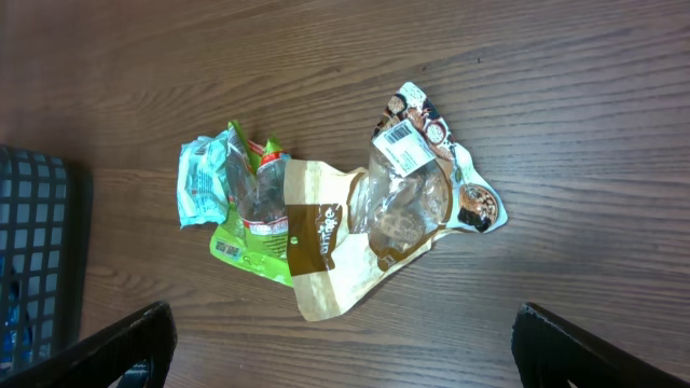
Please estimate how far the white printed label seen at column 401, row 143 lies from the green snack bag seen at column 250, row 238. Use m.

approx. 0.194 m

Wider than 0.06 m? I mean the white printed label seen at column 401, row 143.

no

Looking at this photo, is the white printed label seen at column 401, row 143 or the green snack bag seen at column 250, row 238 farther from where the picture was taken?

the green snack bag

